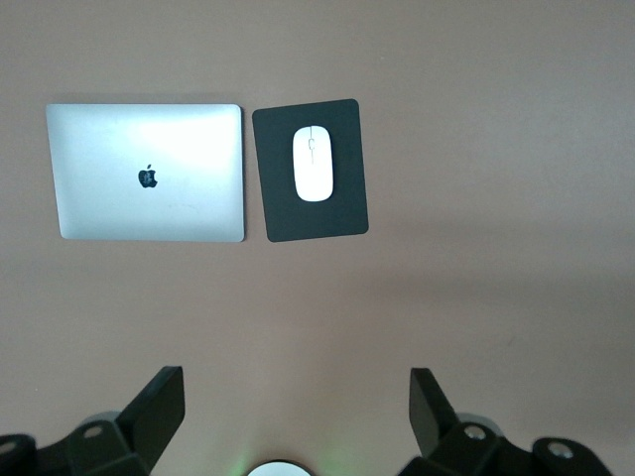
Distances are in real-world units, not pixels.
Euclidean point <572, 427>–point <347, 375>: 41.2 centimetres
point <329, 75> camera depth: 57.6 centimetres
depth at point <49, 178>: 61.4 centimetres
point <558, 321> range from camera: 64.0 centimetres
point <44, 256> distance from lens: 63.9 centimetres
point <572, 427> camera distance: 67.6 centimetres
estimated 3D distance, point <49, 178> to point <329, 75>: 47.7 centimetres
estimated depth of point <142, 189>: 61.0 centimetres
